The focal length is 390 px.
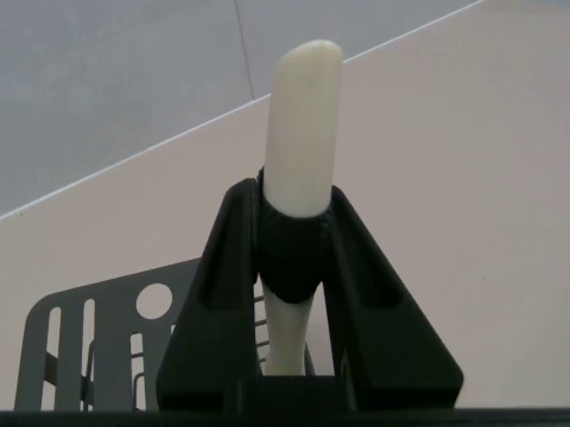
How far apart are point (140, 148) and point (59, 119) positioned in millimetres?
117

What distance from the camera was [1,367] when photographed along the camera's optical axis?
38.7cm

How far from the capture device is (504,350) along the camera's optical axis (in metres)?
0.364

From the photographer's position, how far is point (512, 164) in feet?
1.708

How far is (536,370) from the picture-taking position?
13.76 inches

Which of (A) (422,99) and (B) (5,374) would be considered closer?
(B) (5,374)

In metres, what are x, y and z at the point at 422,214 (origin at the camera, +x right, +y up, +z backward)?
(0.160, -0.001, -0.470)

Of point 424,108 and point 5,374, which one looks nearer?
point 5,374

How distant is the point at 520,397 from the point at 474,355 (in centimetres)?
4.5

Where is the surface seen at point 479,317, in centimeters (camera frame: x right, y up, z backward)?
(18.7, -10.1, -38.8)

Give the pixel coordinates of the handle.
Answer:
(303, 112)

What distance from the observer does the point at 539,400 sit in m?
0.331

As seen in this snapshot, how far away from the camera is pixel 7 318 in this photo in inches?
16.84

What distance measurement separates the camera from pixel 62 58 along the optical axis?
1.546 ft

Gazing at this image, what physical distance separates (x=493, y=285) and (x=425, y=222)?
97mm

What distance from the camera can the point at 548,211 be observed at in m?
0.478

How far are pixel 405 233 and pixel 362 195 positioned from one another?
66mm
